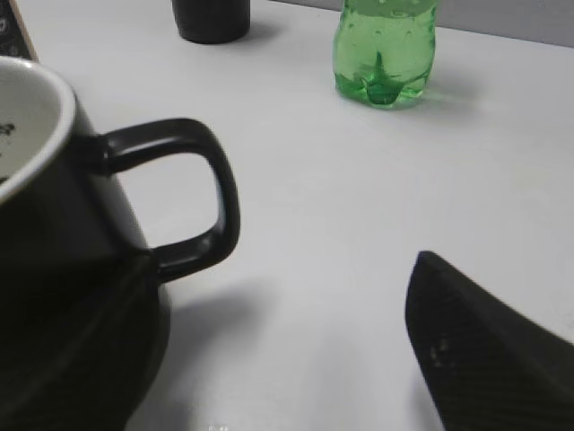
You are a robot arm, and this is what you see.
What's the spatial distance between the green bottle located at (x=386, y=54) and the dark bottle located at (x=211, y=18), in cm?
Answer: 14.9
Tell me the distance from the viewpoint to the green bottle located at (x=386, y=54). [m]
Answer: 0.250
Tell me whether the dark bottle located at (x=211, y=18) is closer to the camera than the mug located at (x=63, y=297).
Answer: No.
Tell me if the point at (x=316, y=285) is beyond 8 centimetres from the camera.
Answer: Yes.
